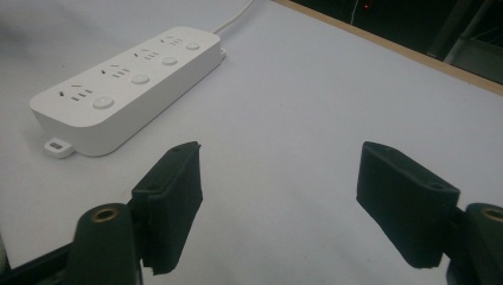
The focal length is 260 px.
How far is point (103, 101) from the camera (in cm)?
20.4
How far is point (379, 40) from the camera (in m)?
0.45
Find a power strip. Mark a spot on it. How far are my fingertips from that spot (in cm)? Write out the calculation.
Where the fingertips would meet: at (271, 157), depth ≈ 11.2 cm
Power strip: at (99, 107), depth ≈ 19.9 cm
Forward = object depth − fingertip depth = 19.9 − 11.2 = 8.7 cm
Right of the fingertips ≈ -12.7 cm
Down from the fingertips ≈ -3.4 cm
Straight-line distance = √(forward² + right² + down²) = √(8.7² + (-12.7)² + (-3.4)²) = 15.8 cm
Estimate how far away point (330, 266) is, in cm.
16.0
